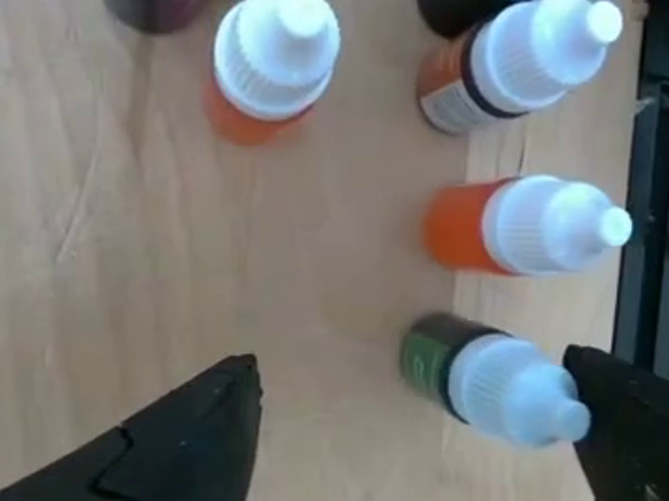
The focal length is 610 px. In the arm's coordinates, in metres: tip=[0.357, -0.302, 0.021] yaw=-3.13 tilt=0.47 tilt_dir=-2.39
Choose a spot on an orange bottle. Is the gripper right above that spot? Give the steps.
Orange bottle: pixel (520, 224)
Going straight down, the gripper lands at: (364, 345)
Error right in the picture ~ 0.015 m
Error up in the picture ~ 0.026 m
Picture right, in the arm's axes = (cos(yaw), sin(yaw)) = (cos(-3.13), sin(-3.13)) = (-1.000, -0.012)
Picture up, in the arm's axes = (-sin(yaw), cos(yaw)) = (0.012, -1.000)
Move = error right * picture right + error up * picture up = 0.015 * (-1.000, -0.012) + 0.026 * (0.012, -1.000) = (-0.015, -0.026) m
Target = tip + move = (0.357, -0.302) + (-0.015, -0.026) = (0.342, -0.328) m
Length of the move = sqrt((-0.015)**2 + (-0.026)**2) = 0.030 m
Lined up (within 0.02 m)? 0.030 >= 0.02, so no
